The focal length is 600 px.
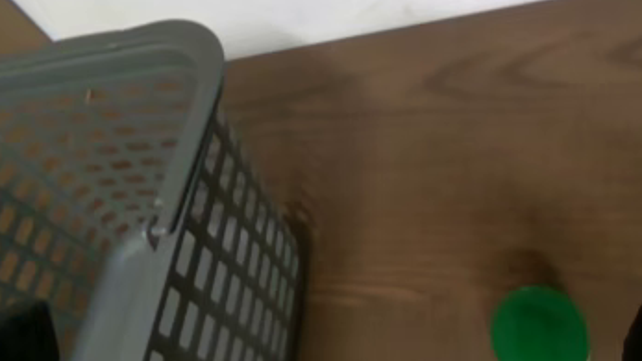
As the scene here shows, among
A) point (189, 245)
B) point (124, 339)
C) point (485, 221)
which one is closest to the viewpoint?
point (124, 339)

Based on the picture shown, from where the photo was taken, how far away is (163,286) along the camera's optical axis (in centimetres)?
32.0

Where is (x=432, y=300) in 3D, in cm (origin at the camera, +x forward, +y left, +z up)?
(54.6, -9.9, -10.6)

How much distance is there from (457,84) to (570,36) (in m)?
0.132

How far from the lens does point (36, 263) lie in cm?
58.1

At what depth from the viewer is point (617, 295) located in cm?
49.2

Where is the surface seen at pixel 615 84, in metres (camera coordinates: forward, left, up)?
(0.586, -0.294, 0.096)

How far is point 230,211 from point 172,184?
0.292 ft

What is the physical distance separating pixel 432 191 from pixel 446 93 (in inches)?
4.82

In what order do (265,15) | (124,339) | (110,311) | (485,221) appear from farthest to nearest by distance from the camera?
(265,15) → (110,311) → (485,221) → (124,339)

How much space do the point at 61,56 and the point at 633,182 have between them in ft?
1.618

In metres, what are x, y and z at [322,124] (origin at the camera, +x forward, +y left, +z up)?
(0.697, -0.002, 0.065)

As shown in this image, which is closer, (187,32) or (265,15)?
(187,32)

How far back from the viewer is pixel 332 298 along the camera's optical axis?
582 mm

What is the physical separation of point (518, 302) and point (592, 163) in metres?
0.192

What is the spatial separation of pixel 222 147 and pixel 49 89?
172 millimetres

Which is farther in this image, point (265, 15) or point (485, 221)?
point (265, 15)

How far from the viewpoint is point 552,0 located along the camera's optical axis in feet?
2.190

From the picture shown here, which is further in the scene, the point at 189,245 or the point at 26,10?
the point at 26,10

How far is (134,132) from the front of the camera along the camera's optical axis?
20.42 inches

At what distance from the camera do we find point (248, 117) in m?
0.746

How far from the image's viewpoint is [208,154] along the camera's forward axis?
1.310 feet

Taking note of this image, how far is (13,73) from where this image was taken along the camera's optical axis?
1.559 feet
